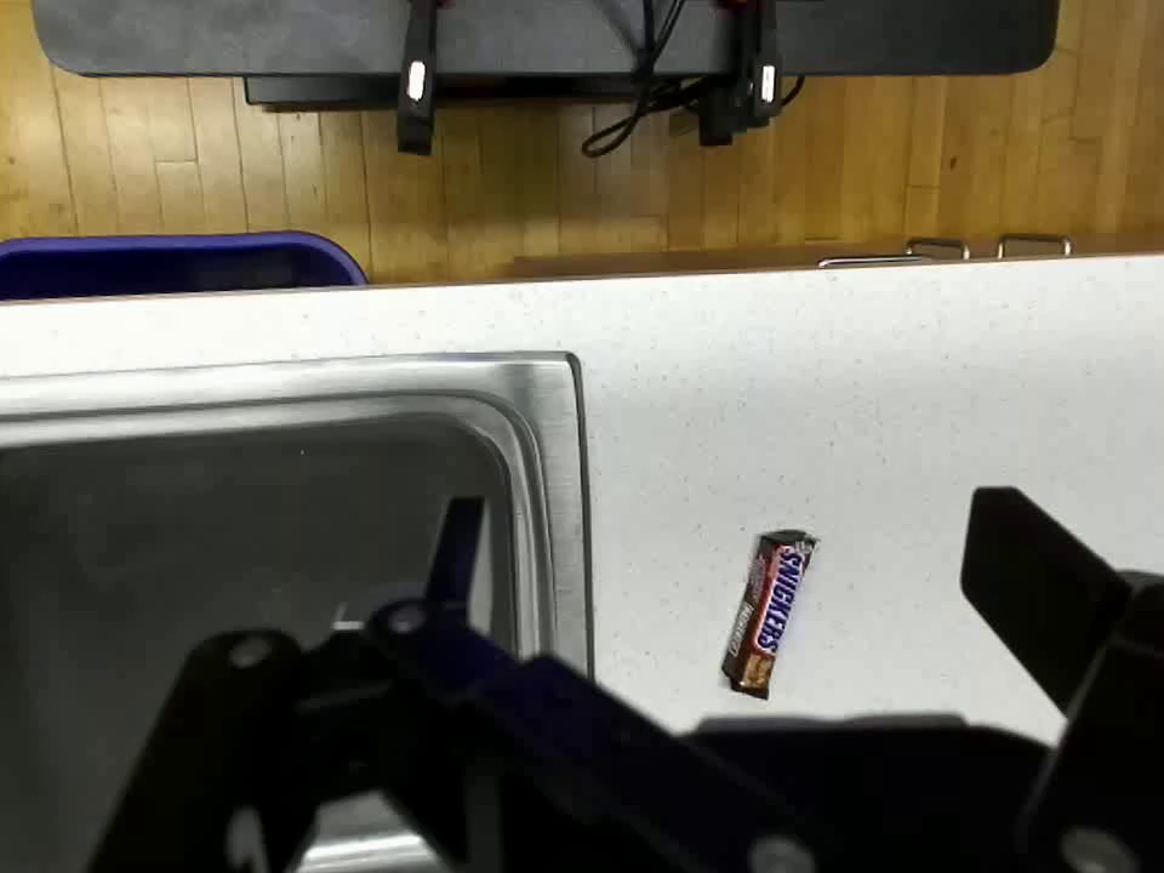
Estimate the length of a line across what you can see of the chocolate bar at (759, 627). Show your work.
Physical size ≈ 12.0 cm
Edges: (739, 690), (791, 529)
Apparent size = sqrt((791 - 739)^2 + (690 - 529)^2) = 169 px
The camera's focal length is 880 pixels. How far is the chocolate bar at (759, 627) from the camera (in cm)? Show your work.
Depth = focal length * physical size / apparent size = 880 * 12.0 / 169 = 62.5 cm
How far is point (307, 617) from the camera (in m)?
0.70
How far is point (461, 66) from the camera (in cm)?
59.0
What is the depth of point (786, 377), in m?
0.58
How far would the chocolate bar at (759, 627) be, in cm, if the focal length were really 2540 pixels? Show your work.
Depth = focal length * physical size / apparent size = 2540 * 12.0 / 169 = 180.4 cm
